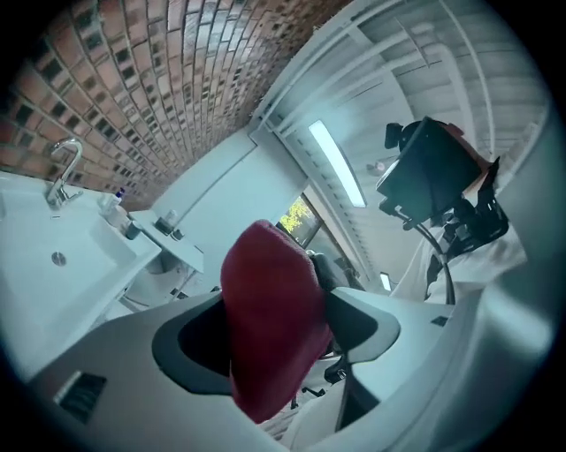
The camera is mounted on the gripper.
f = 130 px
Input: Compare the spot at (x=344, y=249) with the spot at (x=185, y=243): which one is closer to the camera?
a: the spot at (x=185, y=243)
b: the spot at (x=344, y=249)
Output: a
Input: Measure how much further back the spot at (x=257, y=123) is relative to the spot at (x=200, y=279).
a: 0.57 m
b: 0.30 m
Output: a
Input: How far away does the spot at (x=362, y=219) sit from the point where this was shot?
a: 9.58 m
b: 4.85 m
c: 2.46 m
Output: c
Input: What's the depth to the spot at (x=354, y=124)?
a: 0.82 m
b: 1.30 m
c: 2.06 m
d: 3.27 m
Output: b
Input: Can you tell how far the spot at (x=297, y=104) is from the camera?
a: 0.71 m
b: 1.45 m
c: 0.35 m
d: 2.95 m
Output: b
